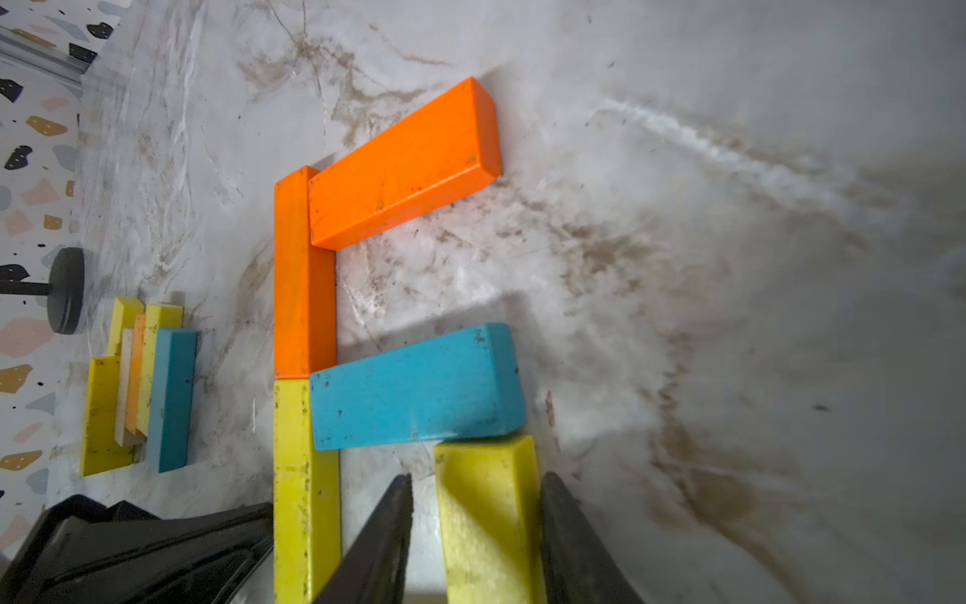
the orange block seen at (430, 160) in-plane end effector correction (meters; use signs: + is right and up): -0.016, 0.076
the blue block seen at (440, 388) in-plane end effector correction (meters; use signs: + is right and up): -0.012, 0.018
the deep yellow block seen at (307, 468) distance along gripper axis (meters): 0.033
the blue block seen at (440, 388) forward distance from tips along the gripper's axis (meters): 0.019
camera depth of the orange block seen at (430, 160) (meters): 0.113
